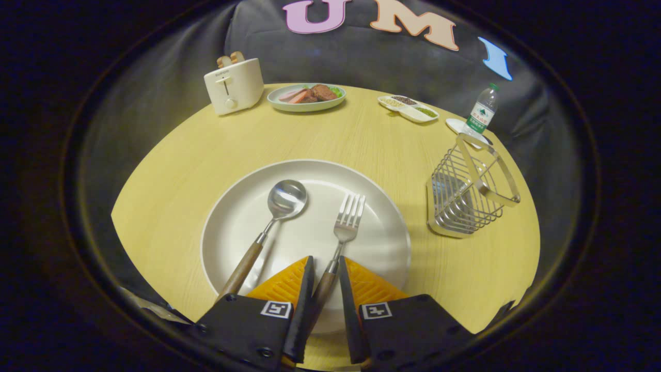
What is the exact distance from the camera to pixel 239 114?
36.2 cm

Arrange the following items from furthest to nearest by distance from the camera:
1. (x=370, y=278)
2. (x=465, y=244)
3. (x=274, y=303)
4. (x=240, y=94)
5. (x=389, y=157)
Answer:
1. (x=240, y=94)
2. (x=389, y=157)
3. (x=465, y=244)
4. (x=370, y=278)
5. (x=274, y=303)

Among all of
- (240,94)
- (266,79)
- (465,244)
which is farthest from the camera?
(266,79)

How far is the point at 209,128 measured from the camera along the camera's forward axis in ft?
1.085

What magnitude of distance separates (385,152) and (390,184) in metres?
0.081

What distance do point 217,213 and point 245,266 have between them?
8.0 centimetres

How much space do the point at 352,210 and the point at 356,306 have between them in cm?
13.5

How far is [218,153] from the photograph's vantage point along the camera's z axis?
0.894 ft

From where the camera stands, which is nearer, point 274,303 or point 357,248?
point 274,303

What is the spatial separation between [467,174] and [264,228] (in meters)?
0.371

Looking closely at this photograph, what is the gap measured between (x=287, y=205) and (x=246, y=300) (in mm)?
136

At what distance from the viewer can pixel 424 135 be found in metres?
0.329

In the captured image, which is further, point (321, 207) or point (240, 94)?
point (240, 94)

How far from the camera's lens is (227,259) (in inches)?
5.78

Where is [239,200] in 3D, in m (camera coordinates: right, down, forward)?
(-0.114, 0.011, 0.183)

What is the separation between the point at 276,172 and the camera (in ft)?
0.676

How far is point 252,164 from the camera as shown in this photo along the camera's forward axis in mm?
256

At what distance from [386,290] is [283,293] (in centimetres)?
6.5

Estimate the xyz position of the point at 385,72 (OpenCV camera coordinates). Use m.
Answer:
(0.192, -0.511, 0.450)

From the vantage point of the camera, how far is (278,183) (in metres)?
0.201

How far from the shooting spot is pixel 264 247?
0.168 m

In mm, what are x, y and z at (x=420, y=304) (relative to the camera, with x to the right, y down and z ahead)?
(44, 64, 58)

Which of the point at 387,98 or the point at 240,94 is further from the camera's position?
the point at 387,98
